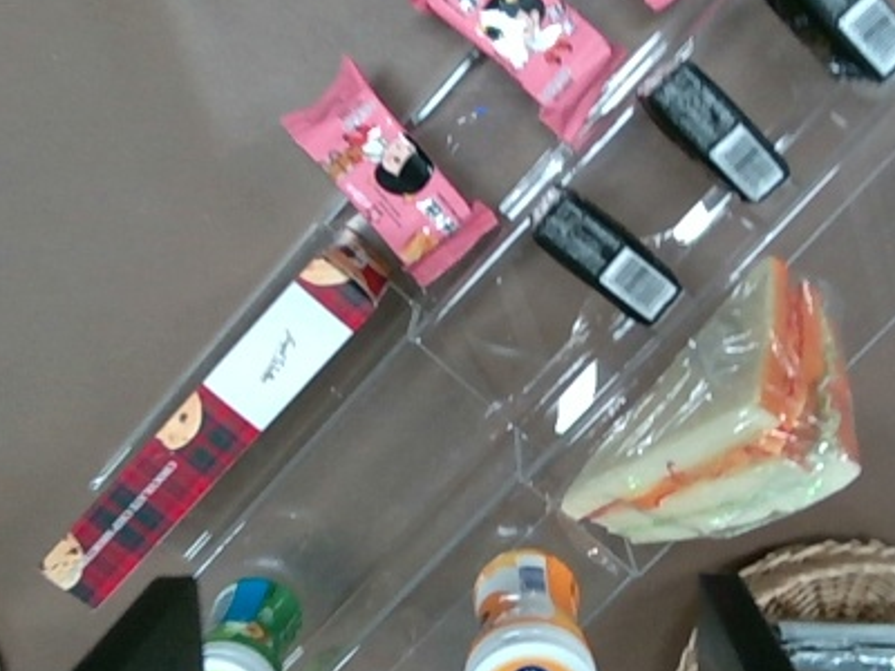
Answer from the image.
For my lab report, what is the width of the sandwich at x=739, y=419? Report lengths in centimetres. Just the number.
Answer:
11.9
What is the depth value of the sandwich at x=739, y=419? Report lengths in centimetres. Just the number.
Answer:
30.3
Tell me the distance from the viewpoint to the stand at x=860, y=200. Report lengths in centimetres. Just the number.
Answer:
53.7
